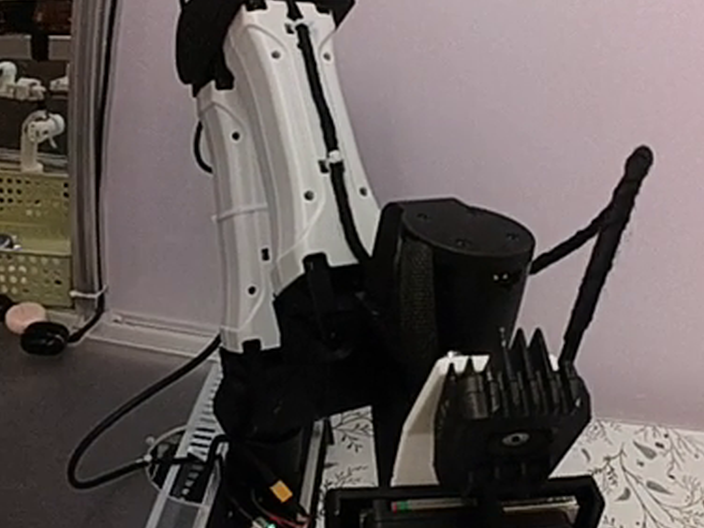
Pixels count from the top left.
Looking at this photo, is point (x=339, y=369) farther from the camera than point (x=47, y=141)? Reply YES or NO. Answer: NO
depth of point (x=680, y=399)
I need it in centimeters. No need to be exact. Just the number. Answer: 73
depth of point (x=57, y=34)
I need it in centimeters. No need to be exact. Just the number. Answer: 67
